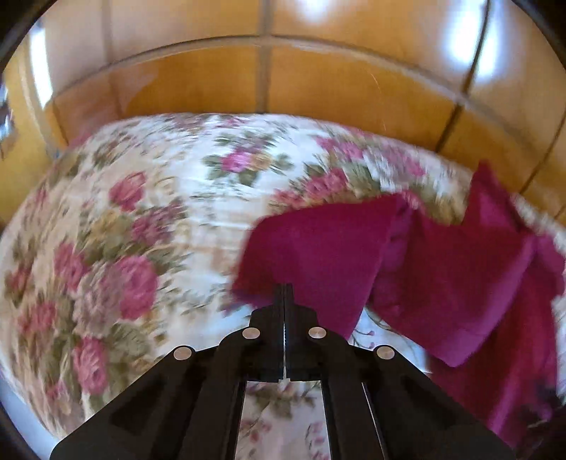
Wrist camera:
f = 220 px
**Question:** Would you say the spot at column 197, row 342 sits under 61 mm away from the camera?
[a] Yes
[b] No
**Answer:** [b] No

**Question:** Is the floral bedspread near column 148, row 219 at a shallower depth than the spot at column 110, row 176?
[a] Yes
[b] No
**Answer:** [a] Yes

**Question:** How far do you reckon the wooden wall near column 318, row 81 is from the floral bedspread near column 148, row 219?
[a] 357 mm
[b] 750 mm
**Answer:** [a] 357 mm

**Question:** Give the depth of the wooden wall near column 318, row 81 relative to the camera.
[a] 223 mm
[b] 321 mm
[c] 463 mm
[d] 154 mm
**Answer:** [b] 321 mm

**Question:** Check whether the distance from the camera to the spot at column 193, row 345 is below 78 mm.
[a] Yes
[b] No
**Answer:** [b] No

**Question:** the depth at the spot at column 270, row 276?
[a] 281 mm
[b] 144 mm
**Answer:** [b] 144 mm

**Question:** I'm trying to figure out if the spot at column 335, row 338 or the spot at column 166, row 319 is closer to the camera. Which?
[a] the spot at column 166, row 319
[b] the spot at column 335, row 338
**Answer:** [b] the spot at column 335, row 338

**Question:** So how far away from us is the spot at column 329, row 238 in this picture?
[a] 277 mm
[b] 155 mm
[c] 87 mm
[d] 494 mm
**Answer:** [b] 155 mm

